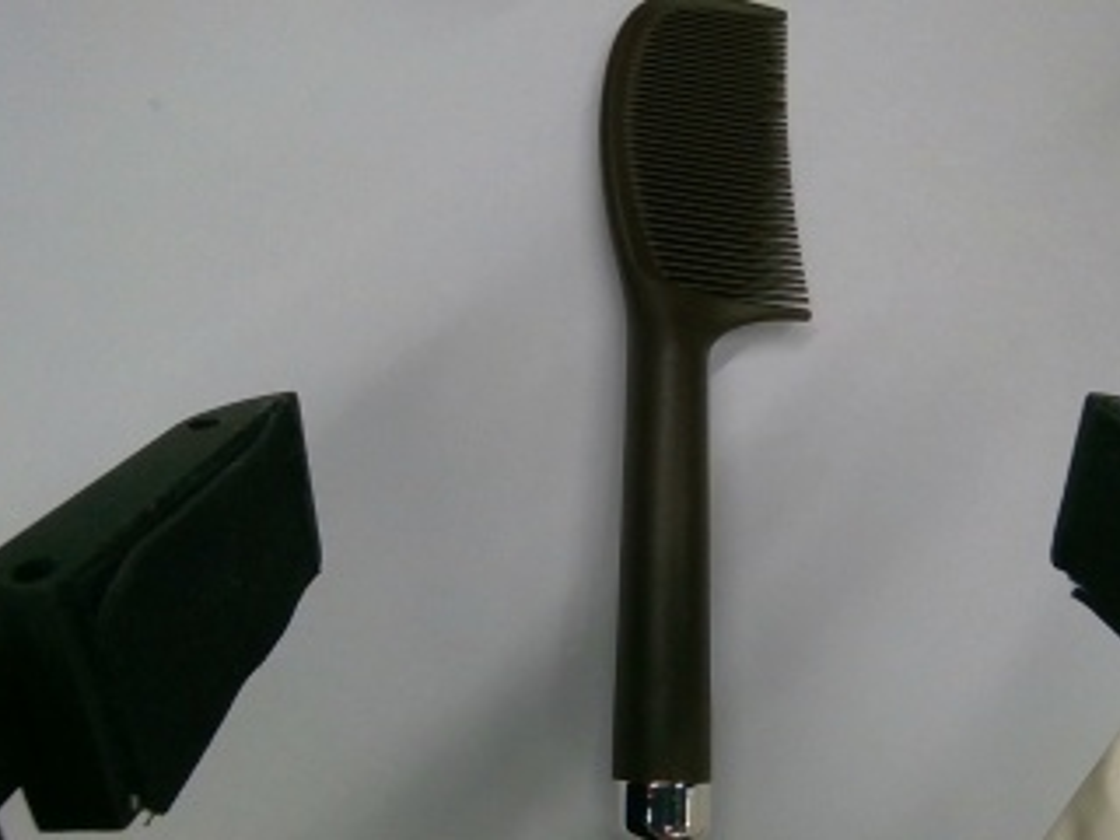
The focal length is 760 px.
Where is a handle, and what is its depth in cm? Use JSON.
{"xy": [659, 750], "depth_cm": 13.7}
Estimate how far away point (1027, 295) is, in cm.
20.3
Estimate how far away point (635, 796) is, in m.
0.135
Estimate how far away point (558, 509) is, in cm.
17.1
